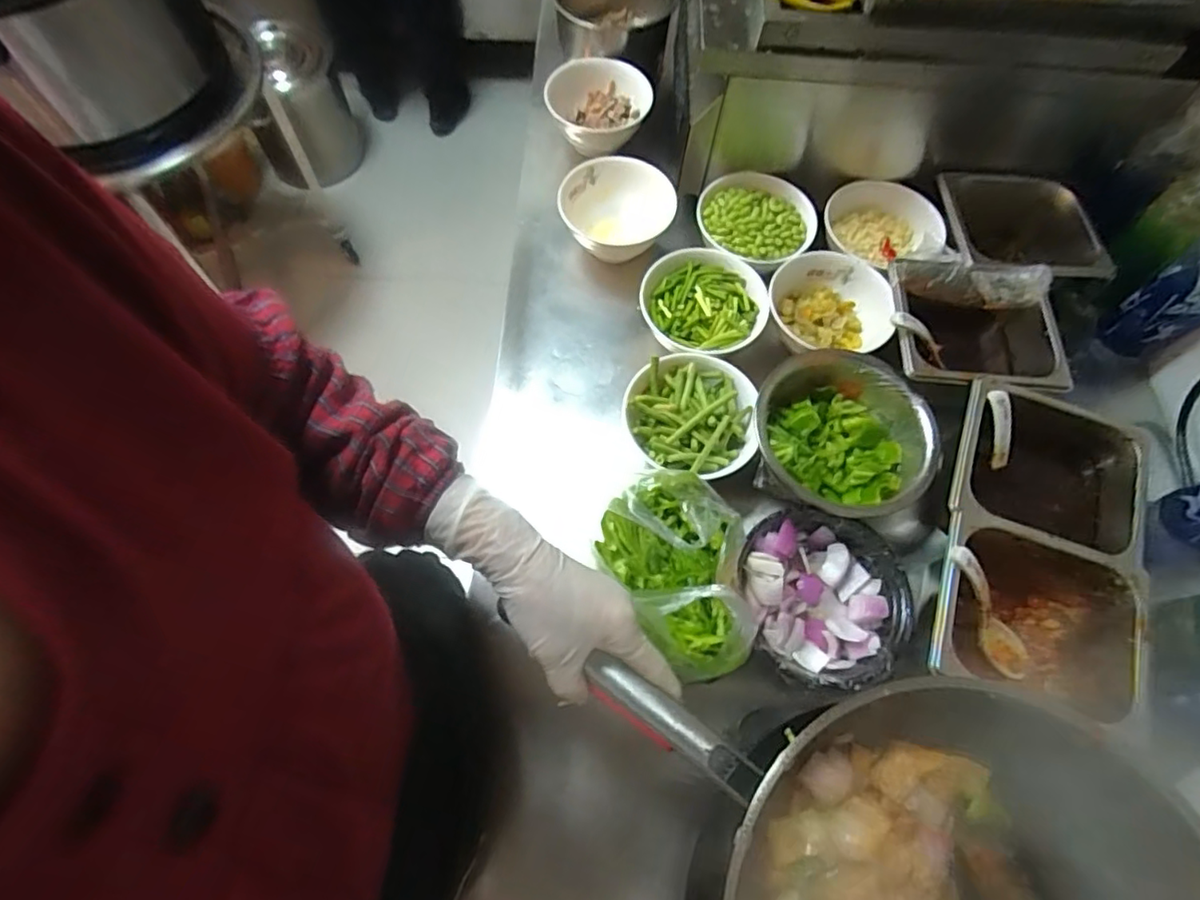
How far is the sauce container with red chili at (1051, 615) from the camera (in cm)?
57.4
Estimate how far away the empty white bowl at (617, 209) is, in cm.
78.3
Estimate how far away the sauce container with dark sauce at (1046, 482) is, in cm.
62.3
